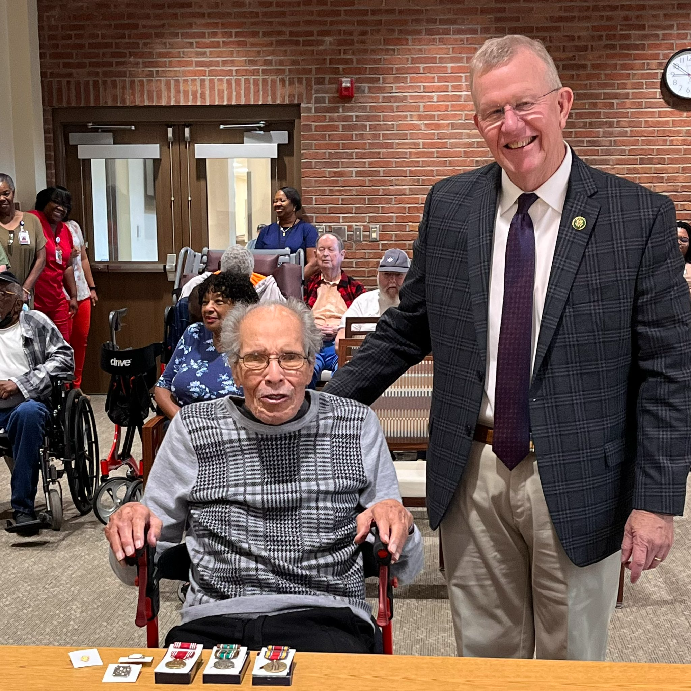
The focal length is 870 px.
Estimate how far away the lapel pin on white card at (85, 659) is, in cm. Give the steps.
Endpoints: (69, 659), (100, 656)
Real span ~ 4.4 cm
Apparent span = sqrt((100 - 69)**2 + (659 - 656)**2) = 31 px
Depth = focal length * real span / apparent span = 870 * 4.4 / 31 = 123.5 cm
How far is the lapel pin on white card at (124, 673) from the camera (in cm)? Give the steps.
Endpoints: (105, 672), (139, 672)
Real span ~ 4.8 cm
Apparent span = 139 - 105 = 34 px
Depth = focal length * real span / apparent span = 870 * 4.8 / 34 = 122.8 cm
